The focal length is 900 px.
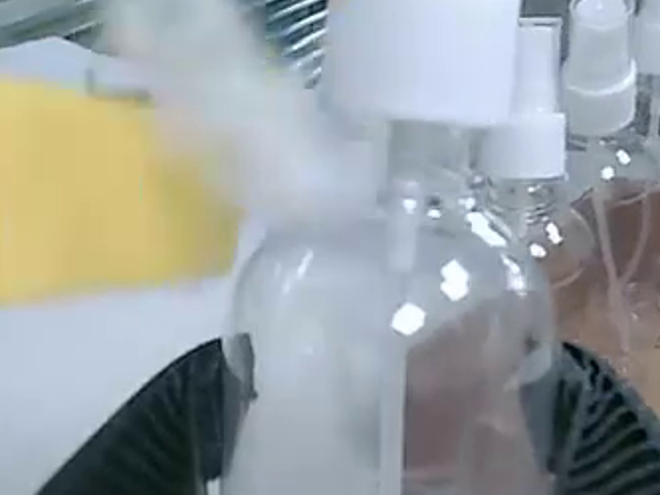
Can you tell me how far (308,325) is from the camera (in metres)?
0.110

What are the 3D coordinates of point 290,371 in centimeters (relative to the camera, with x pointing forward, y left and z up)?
(11.2, 0.5, -1.5)

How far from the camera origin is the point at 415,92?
97 mm

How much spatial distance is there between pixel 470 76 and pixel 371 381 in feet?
0.125

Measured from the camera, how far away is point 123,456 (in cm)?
10.3

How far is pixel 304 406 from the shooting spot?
112 mm

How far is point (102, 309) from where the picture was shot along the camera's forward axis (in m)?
0.442

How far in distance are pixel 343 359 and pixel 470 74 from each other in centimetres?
3.7

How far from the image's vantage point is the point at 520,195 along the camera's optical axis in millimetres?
245

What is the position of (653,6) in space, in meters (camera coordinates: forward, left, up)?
(0.296, -0.109, 0.081)

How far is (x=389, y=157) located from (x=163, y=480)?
0.144ft

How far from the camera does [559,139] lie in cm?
23.5

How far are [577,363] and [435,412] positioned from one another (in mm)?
24

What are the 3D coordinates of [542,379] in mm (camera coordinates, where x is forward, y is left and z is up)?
(115, -27, -17)

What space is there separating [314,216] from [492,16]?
0.032 meters

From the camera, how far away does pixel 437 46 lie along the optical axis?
0.096 meters

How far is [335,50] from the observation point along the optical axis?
0.330 ft

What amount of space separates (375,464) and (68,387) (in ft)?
1.009
